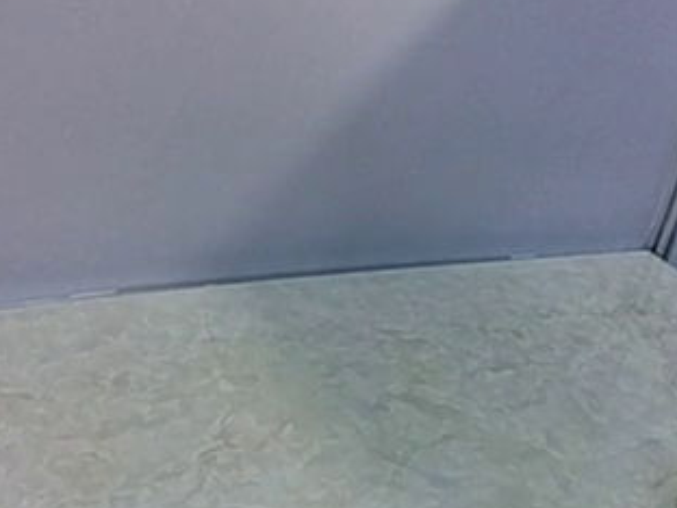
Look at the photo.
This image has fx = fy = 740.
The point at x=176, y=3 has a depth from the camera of 0.575 m.
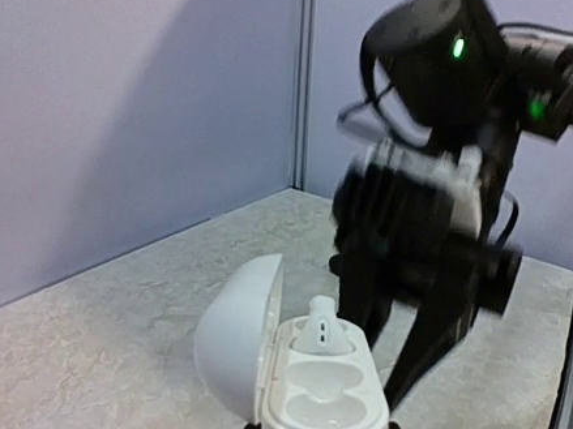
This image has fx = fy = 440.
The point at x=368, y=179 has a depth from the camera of 0.251 m.
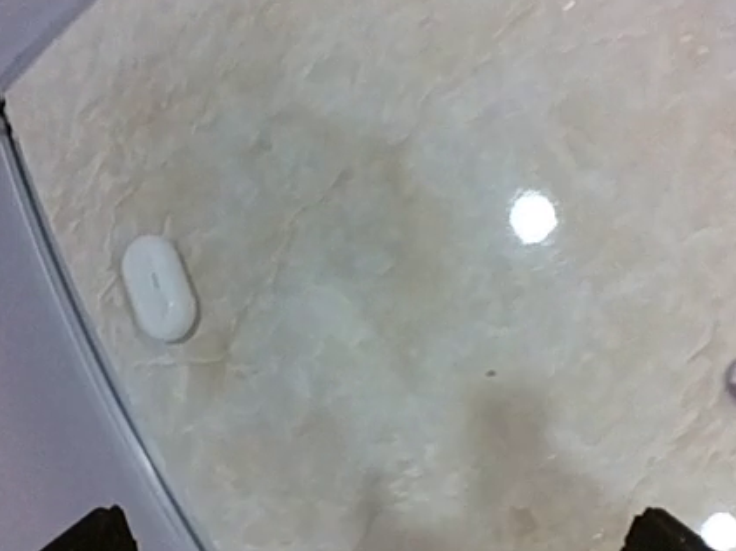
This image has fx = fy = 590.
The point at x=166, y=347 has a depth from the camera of 0.361 m.
